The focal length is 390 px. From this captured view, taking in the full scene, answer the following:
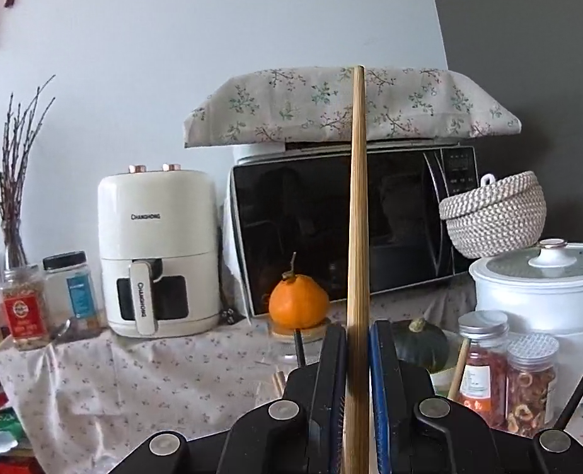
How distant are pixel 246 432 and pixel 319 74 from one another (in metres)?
0.603

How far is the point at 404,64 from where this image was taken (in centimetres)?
94.7

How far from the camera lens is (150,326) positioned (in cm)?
57.6

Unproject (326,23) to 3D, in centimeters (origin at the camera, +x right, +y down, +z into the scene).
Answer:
(7.2, -56.4, 91.8)

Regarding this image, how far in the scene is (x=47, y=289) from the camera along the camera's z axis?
616 mm

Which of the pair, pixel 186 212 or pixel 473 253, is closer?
pixel 473 253

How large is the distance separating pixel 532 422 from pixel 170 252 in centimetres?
58.2

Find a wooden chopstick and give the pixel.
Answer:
[356, 233]

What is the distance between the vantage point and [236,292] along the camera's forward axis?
68.6 centimetres

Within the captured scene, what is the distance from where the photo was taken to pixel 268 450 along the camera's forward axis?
0.218 ft

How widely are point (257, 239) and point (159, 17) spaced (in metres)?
0.687

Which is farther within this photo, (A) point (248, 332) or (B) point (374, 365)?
(A) point (248, 332)

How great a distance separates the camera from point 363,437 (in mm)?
109

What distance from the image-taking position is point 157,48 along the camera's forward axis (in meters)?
0.856

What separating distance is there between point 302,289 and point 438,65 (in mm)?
814

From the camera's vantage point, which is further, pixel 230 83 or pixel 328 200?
pixel 328 200

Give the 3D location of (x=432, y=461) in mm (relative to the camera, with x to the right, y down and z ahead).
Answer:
(26, 45, 64)

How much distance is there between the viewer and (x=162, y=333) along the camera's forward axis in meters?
0.635
